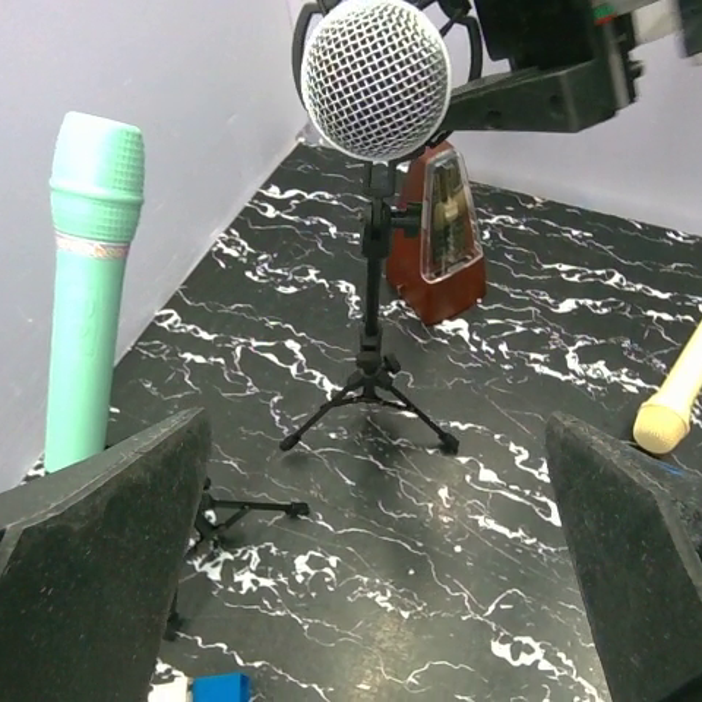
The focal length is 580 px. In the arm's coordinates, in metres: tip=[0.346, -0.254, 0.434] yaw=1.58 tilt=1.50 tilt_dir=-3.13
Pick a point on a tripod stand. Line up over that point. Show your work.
Tripod stand: pixel (376, 369)
Going straight down, the gripper lands at: (405, 664)
Gap right in the image ≈ -0.020 m
Gap up in the image ≈ 0.232 m
Image right, in the arm's axes = (cos(yaw), sin(yaw)) = (cos(1.58), sin(1.58)) = (-0.009, 1.000)
Image up, in the arm's axes = (-sin(yaw), cos(yaw)) = (-1.000, -0.009)
Move = gap right × image right + gap up × image up = -0.020 × (-0.009, 1.000) + 0.232 × (-1.000, -0.009) = (-0.232, -0.022) m
Goal = tip + move = (0.346, -0.254) + (-0.232, -0.022) = (0.114, -0.276) m
Length of the move = √((-0.232)² + (-0.022)²) = 0.233 m
Lined up to begin with (within 0.02 m)? 0.233 ≥ 0.02, so no
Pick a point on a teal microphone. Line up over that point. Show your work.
Teal microphone: pixel (97, 176)
Going straight down, the gripper lands at: (405, 664)
Gap right in the image ≈ -0.144 m
Gap up in the image ≈ 0.169 m
Image right, in the arm's axes = (cos(yaw), sin(yaw)) = (cos(1.58), sin(1.58)) = (-0.009, 1.000)
Image up, in the arm's axes = (-sin(yaw), cos(yaw)) = (-1.000, -0.009)
Move = gap right × image right + gap up × image up = -0.144 × (-0.009, 1.000) + 0.169 × (-1.000, -0.009) = (-0.168, -0.146) m
Goal = tip + move = (0.346, -0.254) + (-0.168, -0.146) = (0.178, -0.400) m
Length of the move = √((-0.168)² + (-0.146)²) = 0.223 m
Lined up to begin with (within 0.02 m)? 0.223 ≥ 0.02, so no
